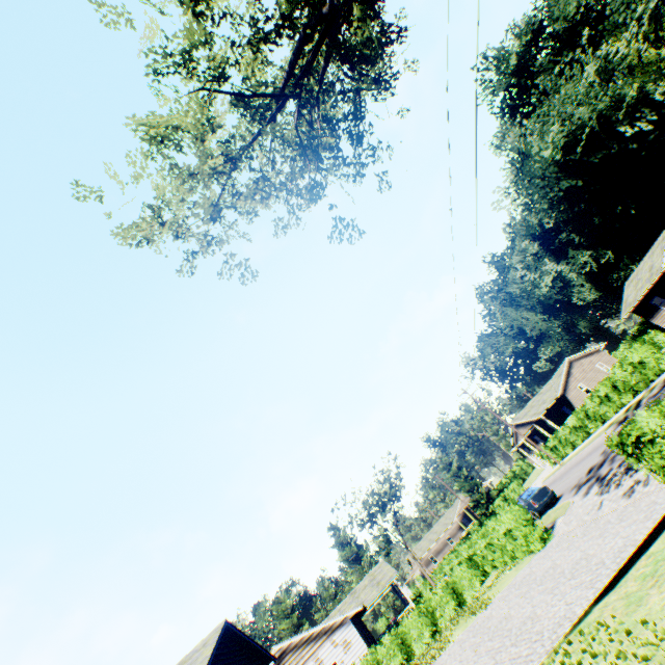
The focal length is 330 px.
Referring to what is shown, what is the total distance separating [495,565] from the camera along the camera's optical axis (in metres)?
22.6

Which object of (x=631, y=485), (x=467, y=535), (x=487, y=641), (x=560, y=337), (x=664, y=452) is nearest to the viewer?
(x=664, y=452)

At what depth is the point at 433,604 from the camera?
2234 centimetres

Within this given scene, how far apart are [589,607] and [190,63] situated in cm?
1705

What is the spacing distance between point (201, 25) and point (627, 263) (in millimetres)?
58852

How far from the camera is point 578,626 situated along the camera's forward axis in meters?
7.22

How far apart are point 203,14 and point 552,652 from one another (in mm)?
17863

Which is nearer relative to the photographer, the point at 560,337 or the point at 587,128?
the point at 587,128

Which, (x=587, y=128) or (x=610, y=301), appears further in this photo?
(x=610, y=301)

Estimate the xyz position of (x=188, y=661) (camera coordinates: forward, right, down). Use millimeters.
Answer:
(14523, -6286, 14365)

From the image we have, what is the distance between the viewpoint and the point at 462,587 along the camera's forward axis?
74.2 ft

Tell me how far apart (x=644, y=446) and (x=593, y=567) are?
361 cm

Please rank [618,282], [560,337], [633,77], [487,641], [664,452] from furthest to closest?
1. [560,337]
2. [618,282]
3. [633,77]
4. [487,641]
5. [664,452]

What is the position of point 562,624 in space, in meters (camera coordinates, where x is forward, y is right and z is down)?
(7.54, 5.22, 6.63)

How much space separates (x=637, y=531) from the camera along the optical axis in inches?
341

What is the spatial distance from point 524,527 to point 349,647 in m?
16.5

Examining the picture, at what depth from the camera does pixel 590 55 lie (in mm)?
43938

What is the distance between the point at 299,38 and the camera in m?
10.0

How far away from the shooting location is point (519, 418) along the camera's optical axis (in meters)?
46.1

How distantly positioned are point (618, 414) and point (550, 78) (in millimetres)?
43014

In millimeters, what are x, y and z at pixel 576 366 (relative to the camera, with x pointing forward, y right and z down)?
(46250, 33893, 4697)

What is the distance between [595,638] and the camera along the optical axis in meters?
6.00
